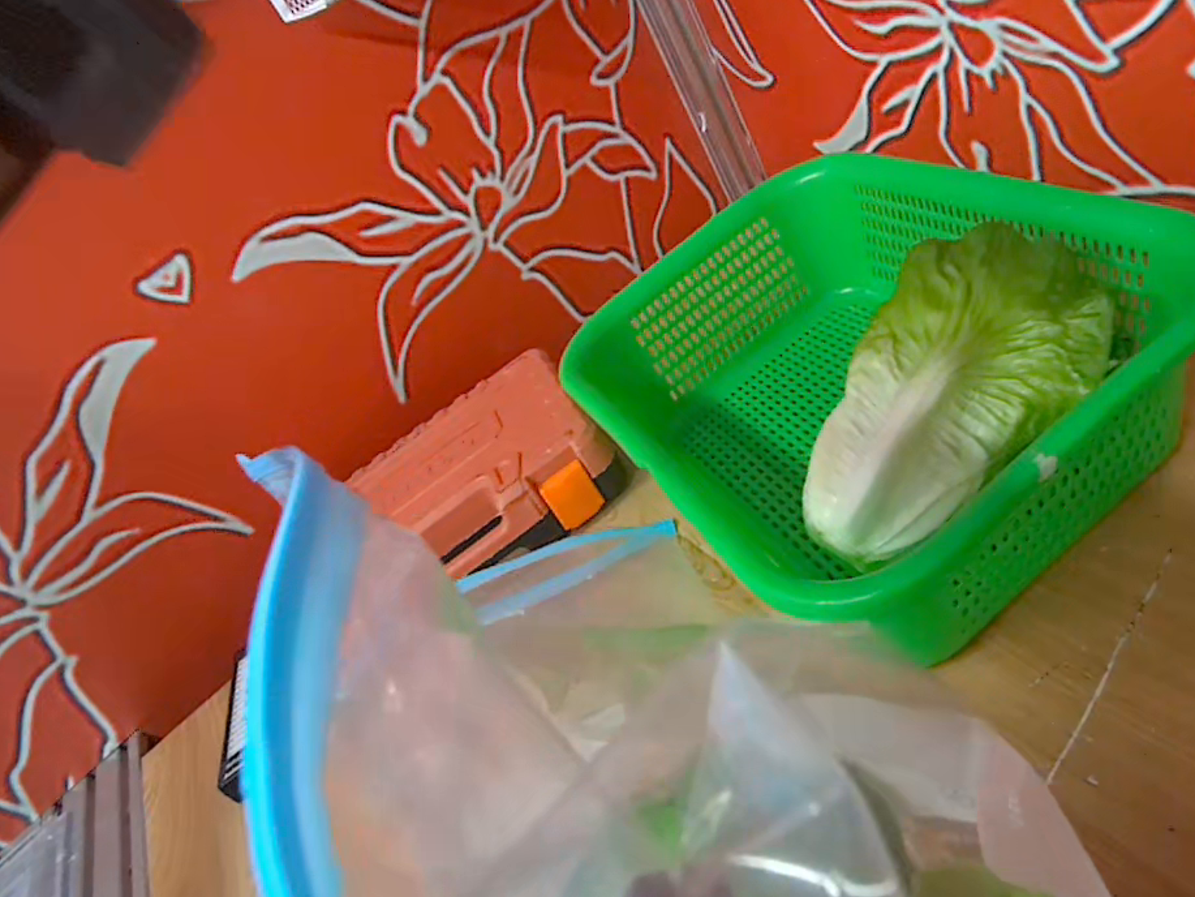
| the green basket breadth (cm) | 26.8 |
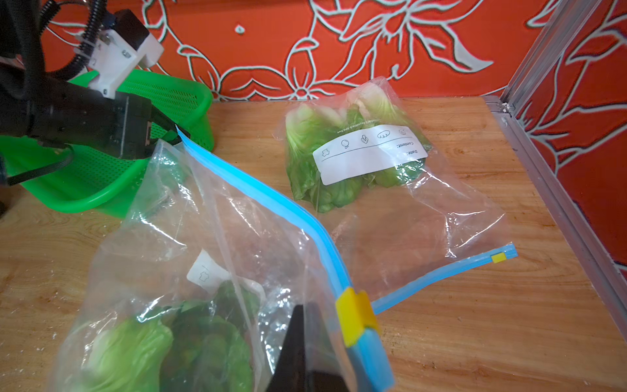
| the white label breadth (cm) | 5.8 |
